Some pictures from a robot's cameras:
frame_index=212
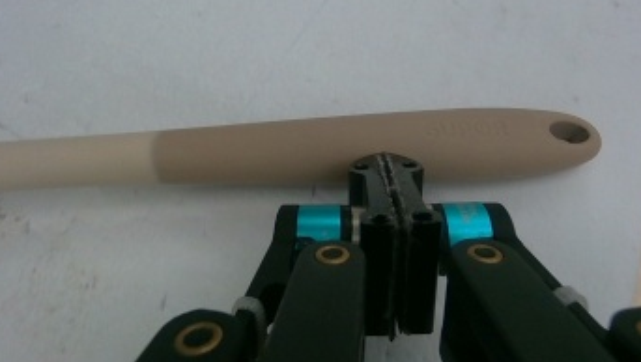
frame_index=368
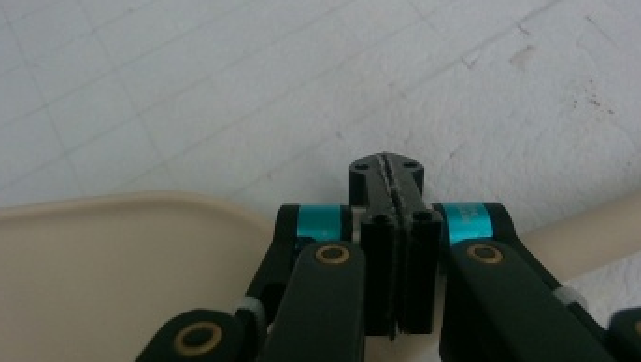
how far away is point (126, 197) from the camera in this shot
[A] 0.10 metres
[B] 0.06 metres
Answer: A
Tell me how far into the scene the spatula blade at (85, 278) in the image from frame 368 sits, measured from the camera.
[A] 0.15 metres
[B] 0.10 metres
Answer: B
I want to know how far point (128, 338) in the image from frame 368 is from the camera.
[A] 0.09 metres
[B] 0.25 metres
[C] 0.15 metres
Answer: A
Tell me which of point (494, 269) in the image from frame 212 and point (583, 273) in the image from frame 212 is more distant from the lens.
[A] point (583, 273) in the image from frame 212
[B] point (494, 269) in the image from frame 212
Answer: A
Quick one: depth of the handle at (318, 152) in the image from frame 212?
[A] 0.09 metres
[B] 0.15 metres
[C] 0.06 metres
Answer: A
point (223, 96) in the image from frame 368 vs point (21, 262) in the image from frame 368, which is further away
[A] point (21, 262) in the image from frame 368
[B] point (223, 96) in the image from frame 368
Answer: B
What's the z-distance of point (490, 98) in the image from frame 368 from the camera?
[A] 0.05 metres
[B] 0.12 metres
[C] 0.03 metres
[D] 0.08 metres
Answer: B
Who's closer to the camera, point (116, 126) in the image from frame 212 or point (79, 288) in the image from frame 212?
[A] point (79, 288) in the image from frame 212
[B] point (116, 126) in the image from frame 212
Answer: A
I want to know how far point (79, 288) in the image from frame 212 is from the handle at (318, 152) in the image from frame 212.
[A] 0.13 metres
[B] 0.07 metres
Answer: B
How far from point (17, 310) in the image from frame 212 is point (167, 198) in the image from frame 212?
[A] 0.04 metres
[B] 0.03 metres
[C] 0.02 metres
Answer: A
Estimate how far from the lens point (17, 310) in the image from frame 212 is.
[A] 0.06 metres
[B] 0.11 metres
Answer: B
